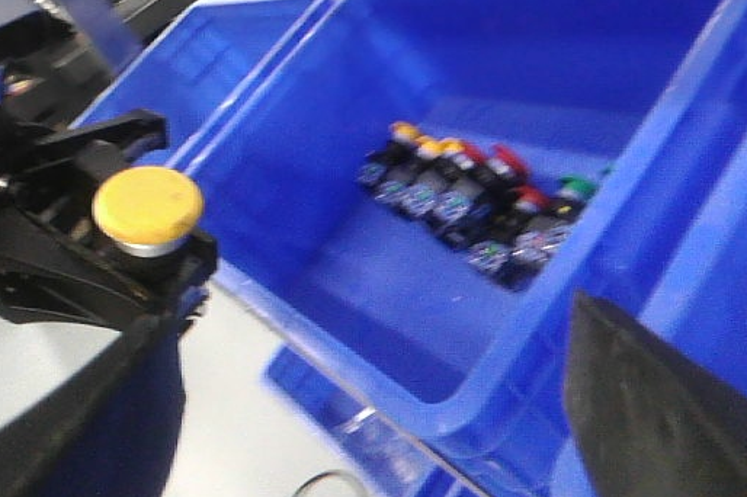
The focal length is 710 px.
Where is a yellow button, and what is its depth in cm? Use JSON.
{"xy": [148, 205], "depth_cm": 26.4}
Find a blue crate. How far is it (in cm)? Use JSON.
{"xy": [207, 64], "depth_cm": 107.1}
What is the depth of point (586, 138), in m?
0.571
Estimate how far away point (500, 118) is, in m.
0.661
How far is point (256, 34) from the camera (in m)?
0.981
